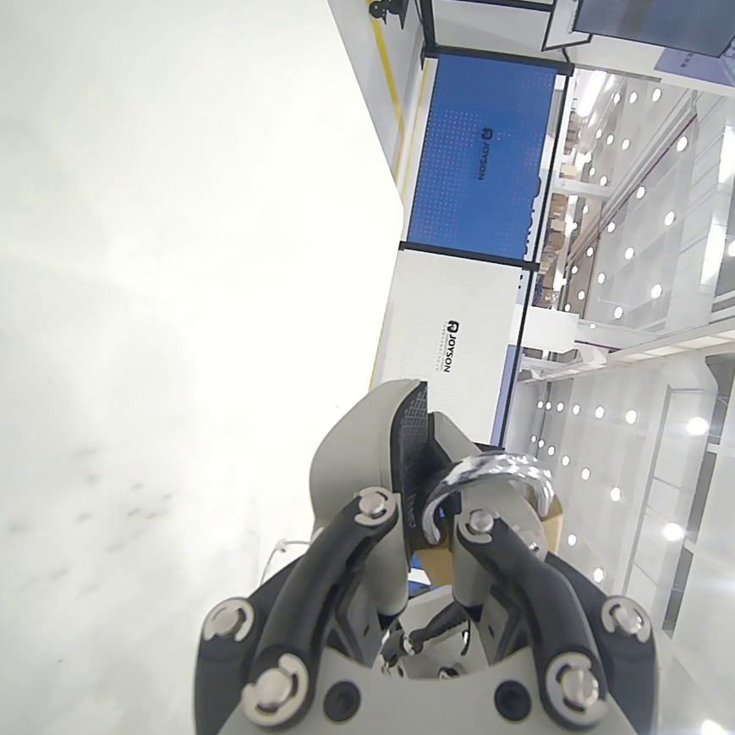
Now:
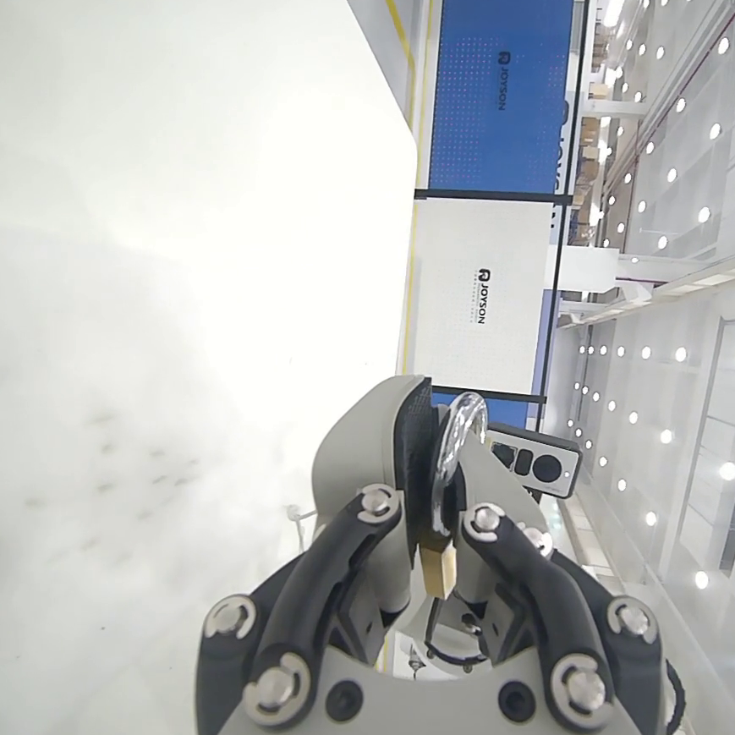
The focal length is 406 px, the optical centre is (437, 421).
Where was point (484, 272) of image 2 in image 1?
[453, 324]
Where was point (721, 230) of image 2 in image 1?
[671, 306]
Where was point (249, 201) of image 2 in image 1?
[254, 254]
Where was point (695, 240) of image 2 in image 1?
[647, 313]
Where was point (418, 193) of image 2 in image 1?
[401, 245]
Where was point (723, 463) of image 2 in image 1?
[667, 524]
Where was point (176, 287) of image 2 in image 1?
[179, 328]
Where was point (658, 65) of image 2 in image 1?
[623, 154]
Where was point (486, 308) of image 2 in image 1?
[453, 358]
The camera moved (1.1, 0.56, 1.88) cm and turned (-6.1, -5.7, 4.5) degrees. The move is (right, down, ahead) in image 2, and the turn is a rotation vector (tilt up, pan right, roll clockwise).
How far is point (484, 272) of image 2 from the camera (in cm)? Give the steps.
Match in image 1: (453, 324)
Lens distortion: small
Corrected for the turn = (453, 324) rotated by (6.1, 5.7, -4.5) degrees = (485, 273)
Parallax in x = 485 − 484 = 1 px, too small to triangulate
Depth by eye ≈ 302.5 cm
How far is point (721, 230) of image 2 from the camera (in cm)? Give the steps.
Match in image 1: (671, 306)
Lens distortion: too large to triangulate
Depth by eye ≈ 503.2 cm
